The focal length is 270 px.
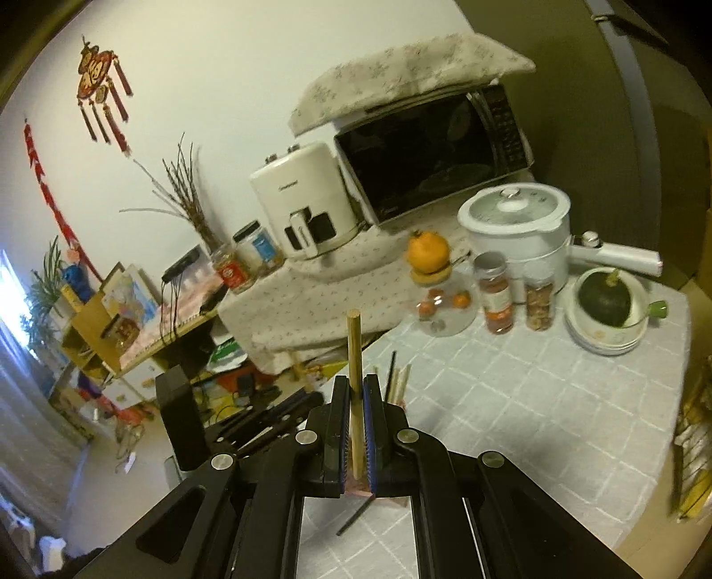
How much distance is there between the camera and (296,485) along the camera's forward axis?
6.0 centimetres

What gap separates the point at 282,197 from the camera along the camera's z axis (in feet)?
2.063

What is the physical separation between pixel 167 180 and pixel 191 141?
0.181 meters

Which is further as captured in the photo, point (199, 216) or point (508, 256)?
point (199, 216)

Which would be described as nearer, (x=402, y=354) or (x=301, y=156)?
(x=402, y=354)

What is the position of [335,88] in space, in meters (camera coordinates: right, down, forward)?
(-0.045, -0.452, 0.414)

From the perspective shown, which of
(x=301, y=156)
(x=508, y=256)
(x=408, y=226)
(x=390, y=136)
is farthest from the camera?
(x=408, y=226)

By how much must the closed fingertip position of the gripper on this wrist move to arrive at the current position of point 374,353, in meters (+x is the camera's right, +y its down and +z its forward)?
(0.035, 0.049, 0.448)

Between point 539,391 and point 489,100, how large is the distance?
0.619 m

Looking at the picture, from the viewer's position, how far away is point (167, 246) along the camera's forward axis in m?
0.919

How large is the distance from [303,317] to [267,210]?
1.082 ft

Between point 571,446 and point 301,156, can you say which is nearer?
point 571,446

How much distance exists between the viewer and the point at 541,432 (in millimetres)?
297

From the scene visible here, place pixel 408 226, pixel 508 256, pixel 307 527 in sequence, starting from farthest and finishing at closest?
pixel 408 226 > pixel 508 256 > pixel 307 527

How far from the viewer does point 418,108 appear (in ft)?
1.510

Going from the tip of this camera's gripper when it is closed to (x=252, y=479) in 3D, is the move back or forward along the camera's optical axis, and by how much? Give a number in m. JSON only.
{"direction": "back", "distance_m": 0.066}

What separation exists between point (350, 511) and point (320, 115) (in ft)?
2.262

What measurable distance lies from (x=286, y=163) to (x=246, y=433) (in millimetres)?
596

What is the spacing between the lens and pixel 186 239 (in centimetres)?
92.0

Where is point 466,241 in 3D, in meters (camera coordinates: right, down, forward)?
(0.290, -0.191, 0.678)

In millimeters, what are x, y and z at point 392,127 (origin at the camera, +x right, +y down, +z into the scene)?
(74, -398, 489)

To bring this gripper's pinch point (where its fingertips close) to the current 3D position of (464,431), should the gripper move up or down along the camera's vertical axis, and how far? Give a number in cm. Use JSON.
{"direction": "down", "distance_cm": 14.1}

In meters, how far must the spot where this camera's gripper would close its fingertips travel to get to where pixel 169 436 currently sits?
0.133

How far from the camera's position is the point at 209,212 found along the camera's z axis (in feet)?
2.885

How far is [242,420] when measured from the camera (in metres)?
0.246

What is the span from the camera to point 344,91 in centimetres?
41.8

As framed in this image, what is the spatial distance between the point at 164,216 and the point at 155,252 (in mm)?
176
